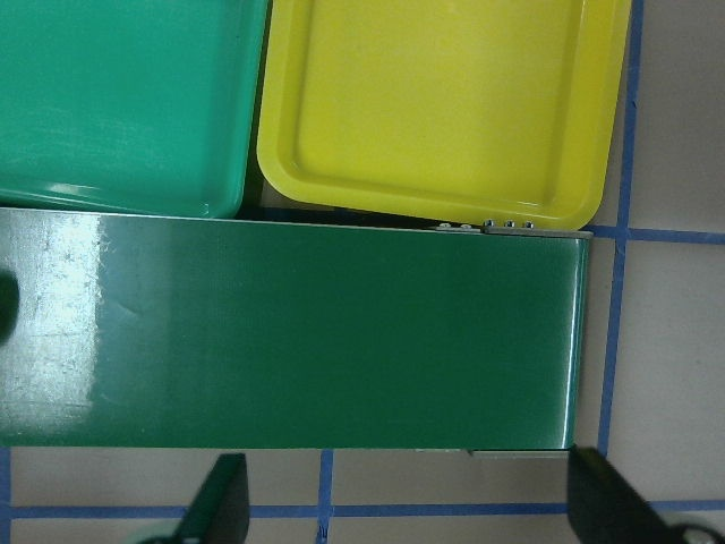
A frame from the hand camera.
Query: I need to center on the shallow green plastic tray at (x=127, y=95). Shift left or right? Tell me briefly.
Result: Going by the photo, left.
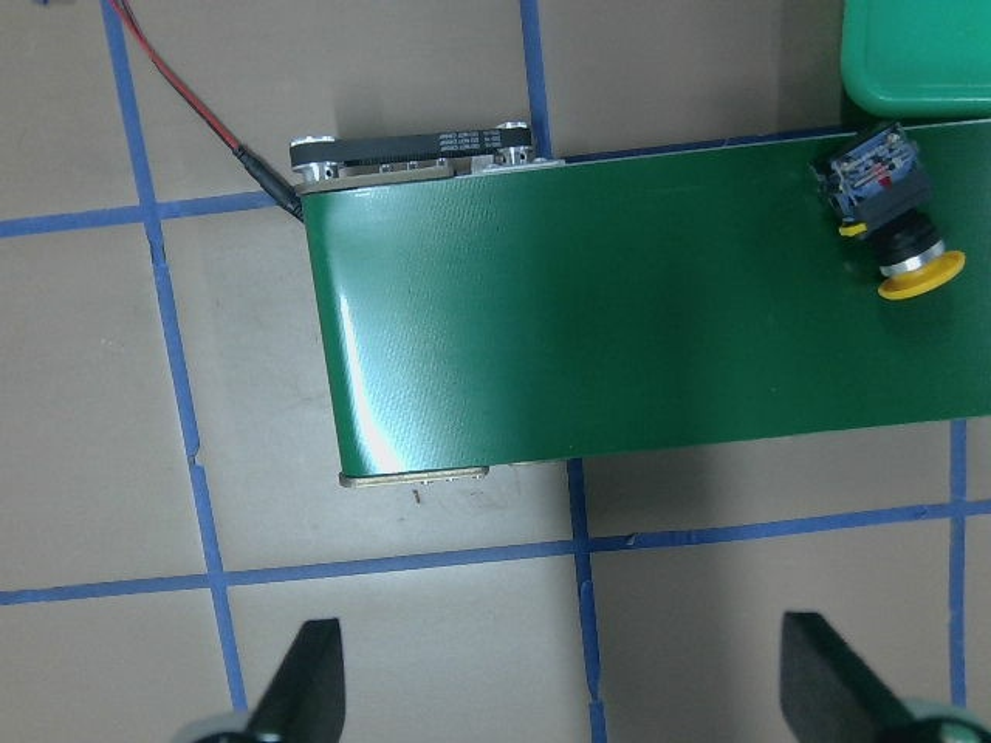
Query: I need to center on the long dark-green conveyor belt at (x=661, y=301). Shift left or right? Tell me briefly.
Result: Going by the photo, right.
